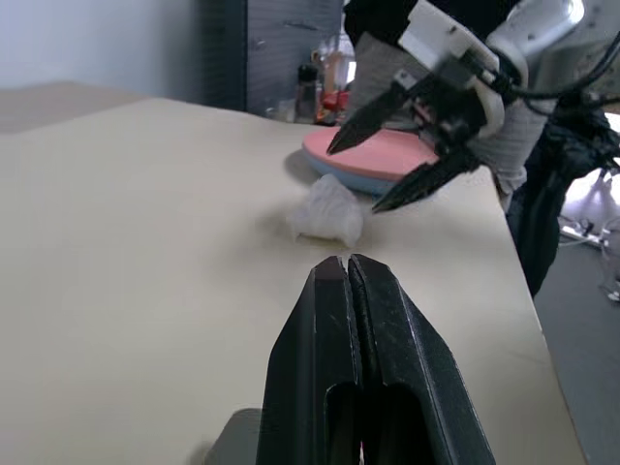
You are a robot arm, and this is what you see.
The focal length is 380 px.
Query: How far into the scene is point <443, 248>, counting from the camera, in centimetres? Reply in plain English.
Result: 33.0 cm.
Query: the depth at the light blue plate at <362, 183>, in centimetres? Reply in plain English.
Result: It's about 39.7 cm away.
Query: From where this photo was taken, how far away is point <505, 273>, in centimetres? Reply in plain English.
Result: Maybe 30.8 cm.
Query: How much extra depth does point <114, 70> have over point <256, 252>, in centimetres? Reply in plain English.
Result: Close to 53.5 cm.
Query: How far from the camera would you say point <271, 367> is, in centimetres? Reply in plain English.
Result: I'd estimate 6.3 cm.
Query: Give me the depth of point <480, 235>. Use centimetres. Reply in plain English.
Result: That's 36.0 cm.
